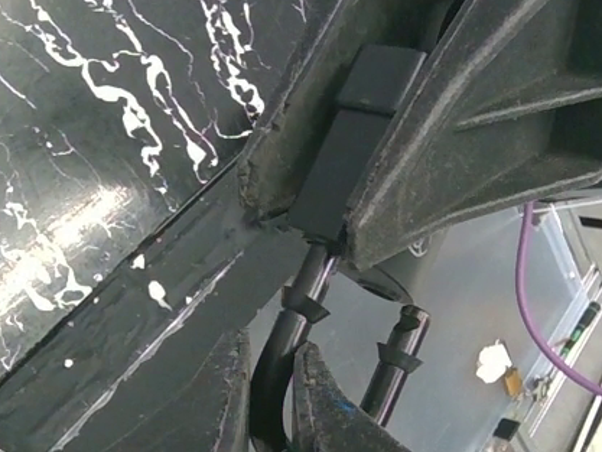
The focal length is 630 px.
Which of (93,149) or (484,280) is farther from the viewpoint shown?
(484,280)

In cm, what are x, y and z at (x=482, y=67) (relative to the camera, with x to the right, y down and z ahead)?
(3.6, -3.1, 12.9)

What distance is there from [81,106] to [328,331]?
1.044 feet

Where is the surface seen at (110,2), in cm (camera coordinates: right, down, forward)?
(-14.8, -17.3, 49.3)

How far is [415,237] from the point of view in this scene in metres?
0.137

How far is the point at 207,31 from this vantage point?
0.549 meters

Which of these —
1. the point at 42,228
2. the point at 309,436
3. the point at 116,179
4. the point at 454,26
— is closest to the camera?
the point at 309,436

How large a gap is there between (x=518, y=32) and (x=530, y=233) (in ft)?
2.542

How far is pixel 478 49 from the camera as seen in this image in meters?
0.127

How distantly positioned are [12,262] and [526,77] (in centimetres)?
39.9

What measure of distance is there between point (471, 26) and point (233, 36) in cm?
46.3

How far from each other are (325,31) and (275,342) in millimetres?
73

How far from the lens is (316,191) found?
0.134 metres

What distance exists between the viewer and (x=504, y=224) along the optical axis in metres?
0.816

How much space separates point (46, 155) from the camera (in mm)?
459

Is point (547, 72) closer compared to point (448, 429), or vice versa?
point (547, 72)

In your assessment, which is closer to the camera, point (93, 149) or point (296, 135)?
point (296, 135)

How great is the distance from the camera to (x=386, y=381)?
157 mm

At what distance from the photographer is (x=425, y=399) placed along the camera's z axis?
720 millimetres

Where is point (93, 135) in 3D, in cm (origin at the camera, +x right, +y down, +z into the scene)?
(-16.0, -7.0, 48.2)

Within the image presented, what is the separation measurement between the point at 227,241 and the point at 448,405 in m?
0.369

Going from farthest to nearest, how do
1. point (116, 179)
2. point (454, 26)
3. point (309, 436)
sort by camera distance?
point (116, 179), point (454, 26), point (309, 436)

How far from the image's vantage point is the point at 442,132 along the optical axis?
0.426 ft
